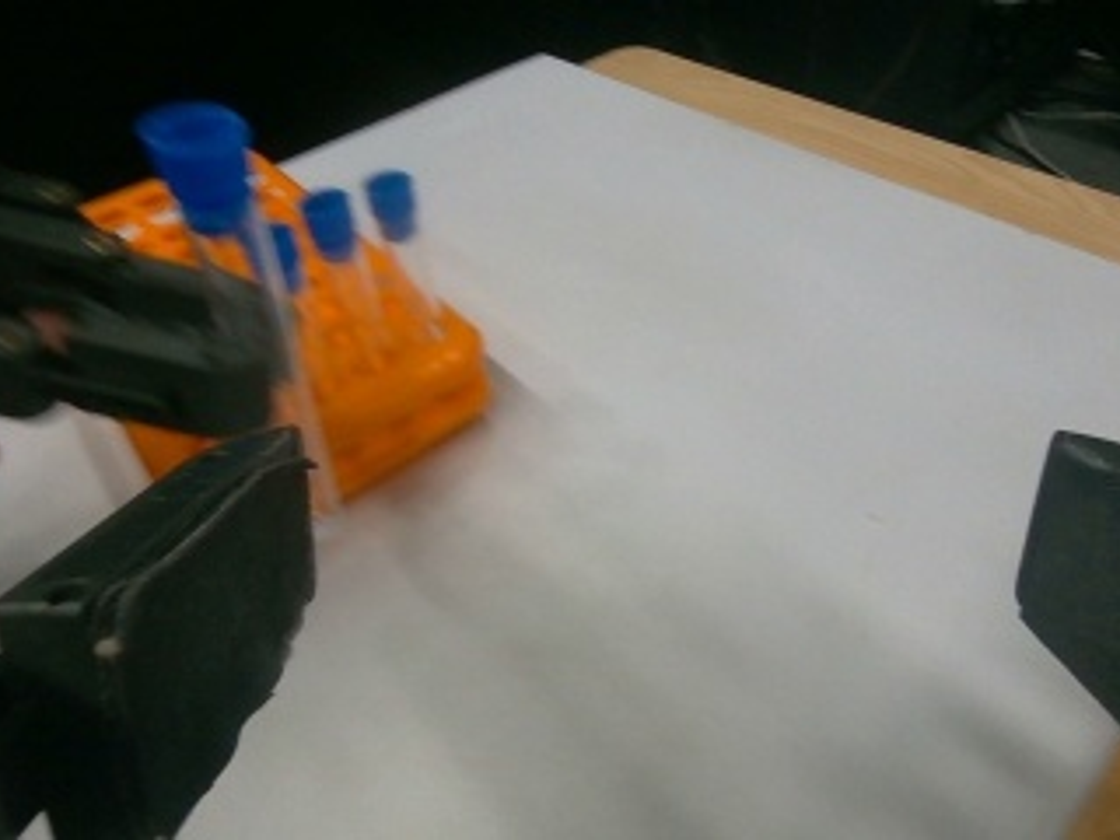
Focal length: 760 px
What is the true length of the blue cap near x=194, y=131, not its size in pixels? Roughly is fine. Use a full sentence.
The estimated length of the blue cap near x=194, y=131 is 2 cm.
please estimate depth for the blue-capped test tube near x=390, y=183
Roughly is fine. Use a full sentence.
The range from the camera to the blue-capped test tube near x=390, y=183 is 25 cm.
Depth reading at the blue cap near x=194, y=131? Roughly is fine. Use a full sentence.
Along the camera's viewing axis, the blue cap near x=194, y=131 is 13 cm out.
